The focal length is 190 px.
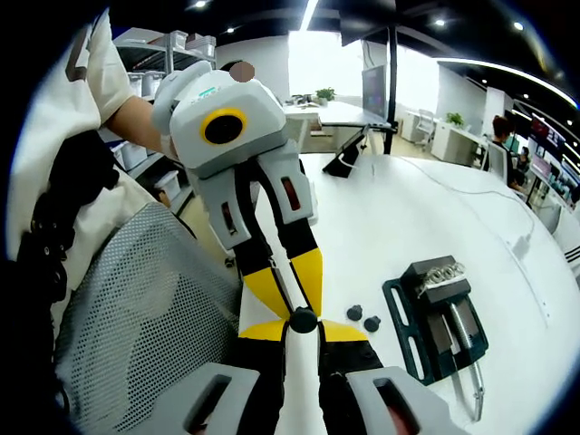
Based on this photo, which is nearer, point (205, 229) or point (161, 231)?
point (161, 231)

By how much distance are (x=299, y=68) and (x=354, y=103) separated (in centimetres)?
143.3

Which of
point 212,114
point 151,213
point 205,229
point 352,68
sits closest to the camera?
point 212,114

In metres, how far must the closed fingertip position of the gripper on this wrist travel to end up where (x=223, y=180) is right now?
0.12

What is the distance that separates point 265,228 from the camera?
330 mm

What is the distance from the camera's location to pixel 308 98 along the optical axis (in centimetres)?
284.3

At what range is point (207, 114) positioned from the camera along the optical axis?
77 millimetres

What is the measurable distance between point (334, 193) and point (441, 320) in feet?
1.07

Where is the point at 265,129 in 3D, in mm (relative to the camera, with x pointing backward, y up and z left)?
(-104, 61, 21)

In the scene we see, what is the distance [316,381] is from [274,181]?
0.625 feet

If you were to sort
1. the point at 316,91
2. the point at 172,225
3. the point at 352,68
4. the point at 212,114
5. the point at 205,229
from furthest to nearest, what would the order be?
the point at 352,68 → the point at 316,91 → the point at 205,229 → the point at 172,225 → the point at 212,114

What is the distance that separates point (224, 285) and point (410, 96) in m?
5.00

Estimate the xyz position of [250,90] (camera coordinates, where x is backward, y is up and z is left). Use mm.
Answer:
(-77, 71, 25)

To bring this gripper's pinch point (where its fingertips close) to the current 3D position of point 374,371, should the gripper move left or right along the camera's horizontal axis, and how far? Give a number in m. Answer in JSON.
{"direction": "right", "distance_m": 0.022}

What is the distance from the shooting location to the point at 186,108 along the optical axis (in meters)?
0.07

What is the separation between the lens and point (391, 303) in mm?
208

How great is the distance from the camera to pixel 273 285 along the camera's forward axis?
123 mm

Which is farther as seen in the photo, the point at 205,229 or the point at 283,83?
the point at 283,83

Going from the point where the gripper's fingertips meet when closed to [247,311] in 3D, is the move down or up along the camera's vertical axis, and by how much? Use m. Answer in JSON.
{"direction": "down", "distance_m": 0.039}

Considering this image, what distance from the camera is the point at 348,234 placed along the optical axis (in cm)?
31.2

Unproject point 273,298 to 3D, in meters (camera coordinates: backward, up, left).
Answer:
(-0.122, -0.047, 0.018)

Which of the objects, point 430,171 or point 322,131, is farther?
point 322,131

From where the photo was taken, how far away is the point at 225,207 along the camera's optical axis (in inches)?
5.22

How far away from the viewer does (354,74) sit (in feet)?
9.80

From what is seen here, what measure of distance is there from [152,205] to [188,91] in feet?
0.43

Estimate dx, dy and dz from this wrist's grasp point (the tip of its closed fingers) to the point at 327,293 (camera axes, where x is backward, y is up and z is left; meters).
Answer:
(-0.106, -0.019, -0.031)

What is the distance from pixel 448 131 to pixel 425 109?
128.1 cm
